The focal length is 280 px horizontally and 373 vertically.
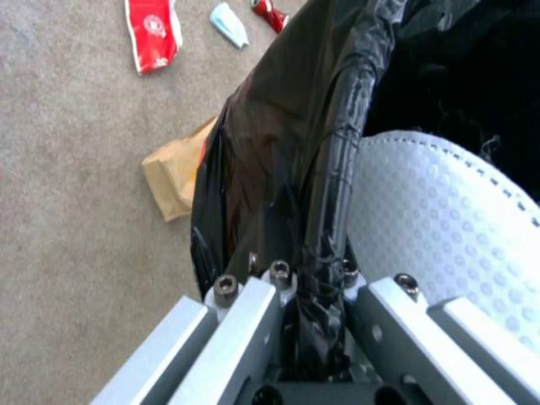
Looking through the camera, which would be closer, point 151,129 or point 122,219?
point 122,219

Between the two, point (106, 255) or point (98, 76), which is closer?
point (106, 255)

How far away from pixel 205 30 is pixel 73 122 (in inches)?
14.45

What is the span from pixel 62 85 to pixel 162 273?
0.28 metres

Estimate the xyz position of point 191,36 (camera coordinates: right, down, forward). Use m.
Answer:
(-0.184, -0.290, 0.644)

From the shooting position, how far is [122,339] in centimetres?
38.0

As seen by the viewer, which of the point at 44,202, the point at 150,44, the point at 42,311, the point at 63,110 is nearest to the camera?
the point at 42,311

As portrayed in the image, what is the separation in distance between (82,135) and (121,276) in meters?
0.18

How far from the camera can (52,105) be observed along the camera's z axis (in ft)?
1.41

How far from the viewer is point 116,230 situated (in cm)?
42.1

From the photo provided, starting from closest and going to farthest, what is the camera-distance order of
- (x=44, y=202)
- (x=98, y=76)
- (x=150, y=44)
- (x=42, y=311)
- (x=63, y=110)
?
(x=42, y=311) → (x=44, y=202) → (x=63, y=110) → (x=98, y=76) → (x=150, y=44)

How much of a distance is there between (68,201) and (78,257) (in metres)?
0.07

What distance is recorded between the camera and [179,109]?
0.56 meters

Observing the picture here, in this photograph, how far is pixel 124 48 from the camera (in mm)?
532

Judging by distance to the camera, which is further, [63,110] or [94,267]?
[63,110]

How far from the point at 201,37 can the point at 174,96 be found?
171 mm

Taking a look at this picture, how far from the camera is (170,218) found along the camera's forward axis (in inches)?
17.85

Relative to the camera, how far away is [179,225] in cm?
47.9

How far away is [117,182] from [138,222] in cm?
6.0

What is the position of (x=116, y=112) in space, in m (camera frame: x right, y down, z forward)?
(-0.270, -0.118, 0.481)

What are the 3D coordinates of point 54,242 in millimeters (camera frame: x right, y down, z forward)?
(-295, 42, 373)

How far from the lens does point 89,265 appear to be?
386 millimetres

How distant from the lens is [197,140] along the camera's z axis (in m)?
0.46
